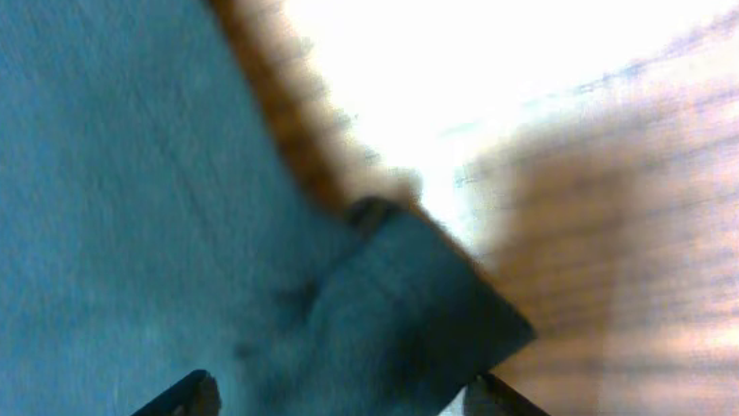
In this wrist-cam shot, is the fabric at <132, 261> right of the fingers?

No.

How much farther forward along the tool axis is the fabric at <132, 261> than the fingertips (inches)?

1.2 in.

